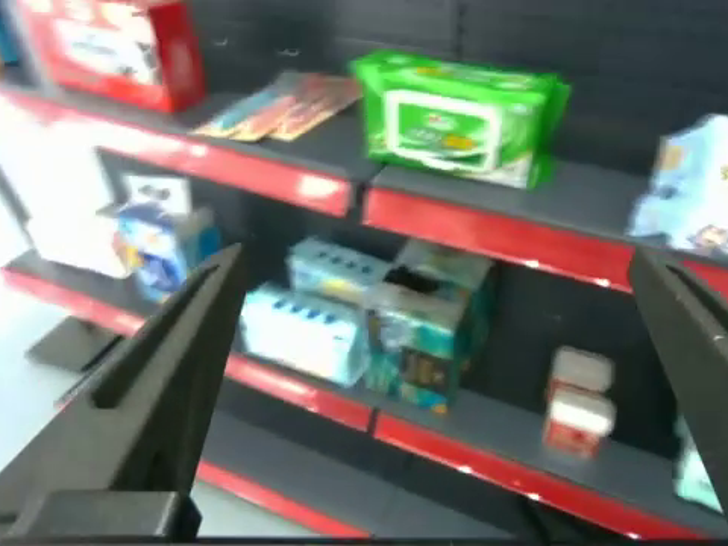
Estimate the depth separation of the spot at (59, 223) relative to the spot at (510, 363).
=> 19.2 centimetres
What depth would a depth sensor at the camera report for the green wipes pack at (458, 114)?
=> 46.5 centimetres
Checking: how far is the spot at (513, 291) from my camera right now?
=> 83.4 centimetres
From the spot at (90, 349), how far is the green wipes pack at (458, 114)?
=> 133.8 centimetres
Give me the range from the camera to the spot at (72, 290).
=> 97.4 centimetres
What's the camera depth reading for the spot at (323, 478)?
=> 99.7 centimetres
Give me the range from the camera to the spot at (179, 61).
=> 63.8 centimetres
Depth reading at the spot at (90, 349)?
=> 143.8 centimetres
